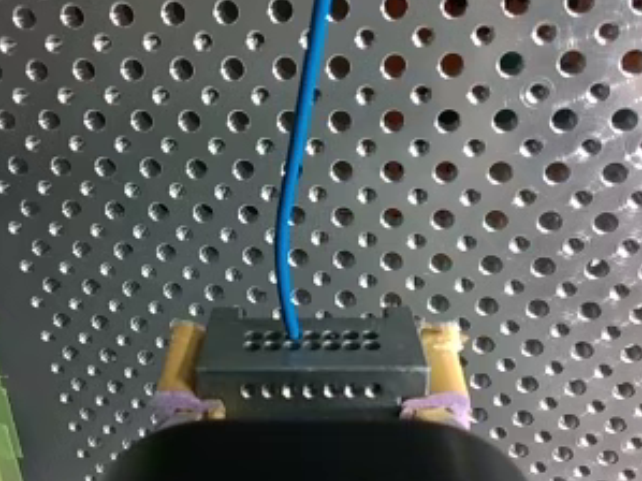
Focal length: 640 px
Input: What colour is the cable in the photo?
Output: The cable is blue.
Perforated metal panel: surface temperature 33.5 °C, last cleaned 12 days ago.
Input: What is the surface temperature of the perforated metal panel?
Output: 33.5 °C
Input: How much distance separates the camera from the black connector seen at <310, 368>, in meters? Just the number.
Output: 0.113
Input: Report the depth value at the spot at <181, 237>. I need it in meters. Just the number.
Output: 0.278
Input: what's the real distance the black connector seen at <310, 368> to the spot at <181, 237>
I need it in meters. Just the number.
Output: 0.176
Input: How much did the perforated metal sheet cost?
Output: I can't tell the price of the metal sheet from a photo.
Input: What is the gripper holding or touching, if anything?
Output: A dark block with rows of holes.
